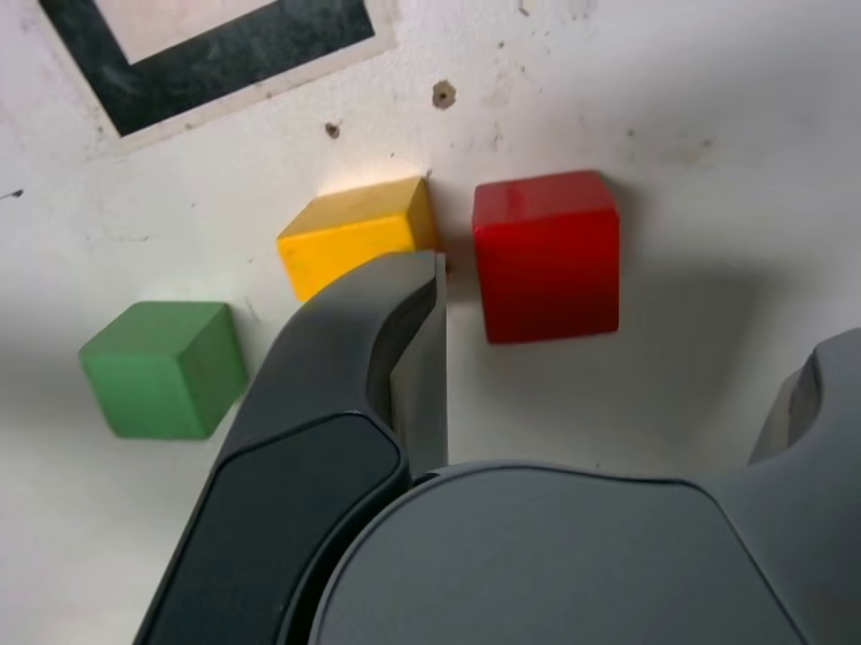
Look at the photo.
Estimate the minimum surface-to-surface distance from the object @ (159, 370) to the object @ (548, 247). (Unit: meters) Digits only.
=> 0.107
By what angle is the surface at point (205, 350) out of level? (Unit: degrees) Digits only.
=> 87
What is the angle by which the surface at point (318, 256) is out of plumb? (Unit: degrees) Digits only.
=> 88
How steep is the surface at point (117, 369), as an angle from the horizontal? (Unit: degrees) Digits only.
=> 9
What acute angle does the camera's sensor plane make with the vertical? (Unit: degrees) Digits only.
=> 58
